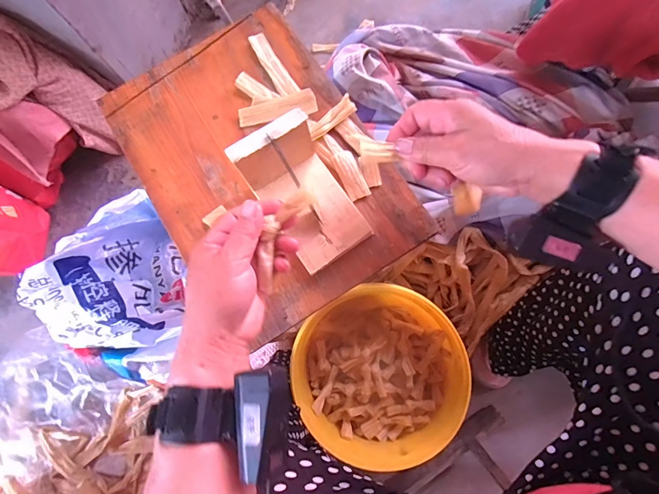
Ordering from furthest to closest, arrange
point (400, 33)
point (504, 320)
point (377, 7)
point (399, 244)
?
point (377, 7), point (400, 33), point (504, 320), point (399, 244)

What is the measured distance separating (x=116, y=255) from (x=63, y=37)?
419 millimetres

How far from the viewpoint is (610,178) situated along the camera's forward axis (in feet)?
0.815

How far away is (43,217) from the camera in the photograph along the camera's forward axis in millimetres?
798

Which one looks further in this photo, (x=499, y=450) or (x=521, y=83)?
(x=499, y=450)

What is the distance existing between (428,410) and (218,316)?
442mm

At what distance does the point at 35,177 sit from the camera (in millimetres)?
733

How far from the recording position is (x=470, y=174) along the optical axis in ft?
0.922

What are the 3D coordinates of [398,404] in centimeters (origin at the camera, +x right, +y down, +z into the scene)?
(11.2, 25.4, 58.7)

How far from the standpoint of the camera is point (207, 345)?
0.863 ft

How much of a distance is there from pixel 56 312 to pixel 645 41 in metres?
0.874

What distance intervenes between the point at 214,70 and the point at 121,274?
365 millimetres

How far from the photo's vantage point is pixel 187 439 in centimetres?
24.0

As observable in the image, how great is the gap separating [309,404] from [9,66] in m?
0.767

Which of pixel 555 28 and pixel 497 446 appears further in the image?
pixel 497 446

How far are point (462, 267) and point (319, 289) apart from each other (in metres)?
0.367

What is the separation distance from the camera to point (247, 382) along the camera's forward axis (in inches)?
9.64

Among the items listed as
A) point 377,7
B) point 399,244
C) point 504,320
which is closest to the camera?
point 399,244

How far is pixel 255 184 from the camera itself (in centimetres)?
35.8

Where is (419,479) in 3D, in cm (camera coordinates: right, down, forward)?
(16.6, 42.9, 67.2)

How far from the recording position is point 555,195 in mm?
272

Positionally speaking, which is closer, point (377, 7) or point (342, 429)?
point (342, 429)

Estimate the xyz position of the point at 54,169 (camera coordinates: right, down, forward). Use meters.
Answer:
(-0.591, -0.166, 0.781)
